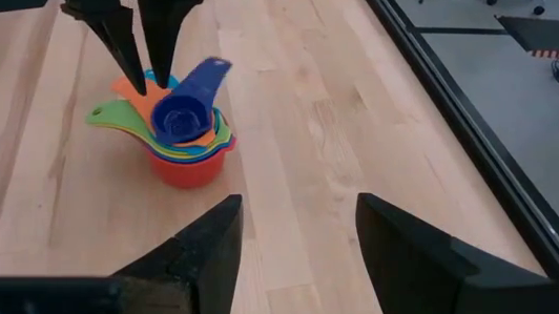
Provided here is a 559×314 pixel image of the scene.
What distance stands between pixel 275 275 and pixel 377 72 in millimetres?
355

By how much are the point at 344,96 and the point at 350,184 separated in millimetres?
148

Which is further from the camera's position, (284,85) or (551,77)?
(551,77)

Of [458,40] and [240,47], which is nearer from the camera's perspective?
[240,47]

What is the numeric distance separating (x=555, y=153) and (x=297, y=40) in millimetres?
1958

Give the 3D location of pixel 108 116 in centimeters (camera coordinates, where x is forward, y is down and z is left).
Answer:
(31.8, -4.0, 16.6)

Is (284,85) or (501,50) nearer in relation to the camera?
(284,85)

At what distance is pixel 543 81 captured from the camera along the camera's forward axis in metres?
2.253

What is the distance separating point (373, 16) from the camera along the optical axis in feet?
2.052

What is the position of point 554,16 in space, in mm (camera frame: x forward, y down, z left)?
(2844, -1171, -2278)

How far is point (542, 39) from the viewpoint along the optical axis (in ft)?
8.450

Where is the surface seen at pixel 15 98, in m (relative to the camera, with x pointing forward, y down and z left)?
(0.376, -0.069, 0.310)

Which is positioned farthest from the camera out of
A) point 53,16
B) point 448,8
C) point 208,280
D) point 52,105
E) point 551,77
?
point 448,8

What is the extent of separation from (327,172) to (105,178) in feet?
0.795

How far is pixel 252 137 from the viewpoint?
1.336ft

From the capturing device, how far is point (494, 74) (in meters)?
2.201

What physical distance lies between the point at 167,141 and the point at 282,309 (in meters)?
0.181

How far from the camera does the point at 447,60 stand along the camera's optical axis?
7.189ft

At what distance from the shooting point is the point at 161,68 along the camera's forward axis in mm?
265

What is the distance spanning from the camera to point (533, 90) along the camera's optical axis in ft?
7.112

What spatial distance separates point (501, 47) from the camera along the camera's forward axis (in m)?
2.415

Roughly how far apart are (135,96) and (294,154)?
0.188 meters

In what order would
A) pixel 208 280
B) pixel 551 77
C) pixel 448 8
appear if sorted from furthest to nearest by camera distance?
pixel 448 8
pixel 551 77
pixel 208 280
